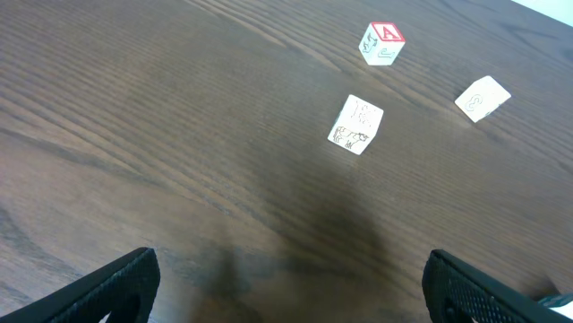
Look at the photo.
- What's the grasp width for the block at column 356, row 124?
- 1.2 in.
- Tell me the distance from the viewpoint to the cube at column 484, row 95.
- 11.0 in.
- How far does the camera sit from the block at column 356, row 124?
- 8.6 in.
